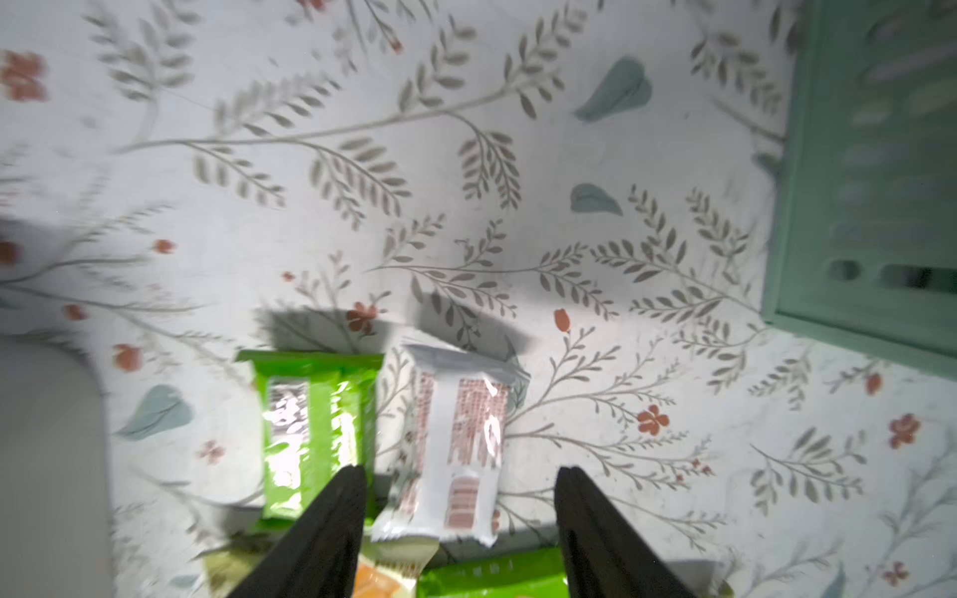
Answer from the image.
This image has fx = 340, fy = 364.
<question>If I put my fingers on the left side of the white packet located at (454, 429), from the camera's view, are they between the white packet located at (454, 429) and the green packet located at (310, 429)?</question>
<answer>yes</answer>
<question>From the camera's view, does the green packet located at (310, 429) add to the count of things on the gripper's right side?</question>
<answer>no</answer>
